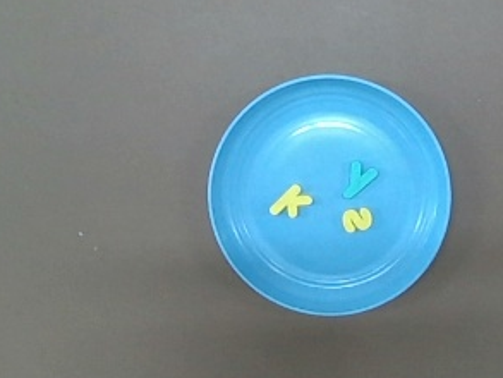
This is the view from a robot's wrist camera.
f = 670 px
**I'd like to know the width of the blue plate at pixel 330,176. Report lengths in m.**
0.196

**Distance of the blue plate at pixel 330,176 from the lens? Report lengths in m.**
0.557

